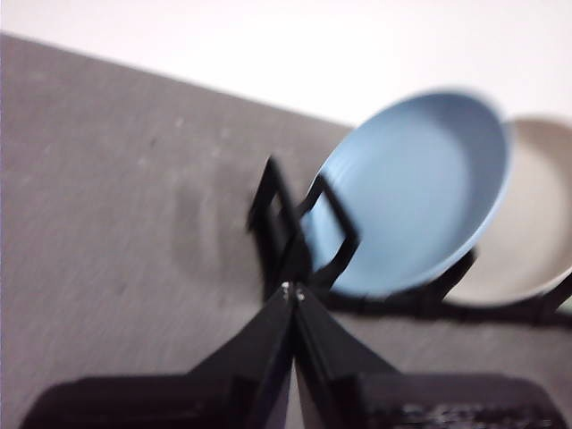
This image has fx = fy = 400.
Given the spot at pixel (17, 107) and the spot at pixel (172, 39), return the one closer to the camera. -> the spot at pixel (17, 107)
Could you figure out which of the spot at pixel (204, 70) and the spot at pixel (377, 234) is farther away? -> That would be the spot at pixel (204, 70).
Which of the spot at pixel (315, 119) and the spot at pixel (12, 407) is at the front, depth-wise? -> the spot at pixel (12, 407)
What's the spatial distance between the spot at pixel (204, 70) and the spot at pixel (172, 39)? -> About 70 millimeters, straight-line.
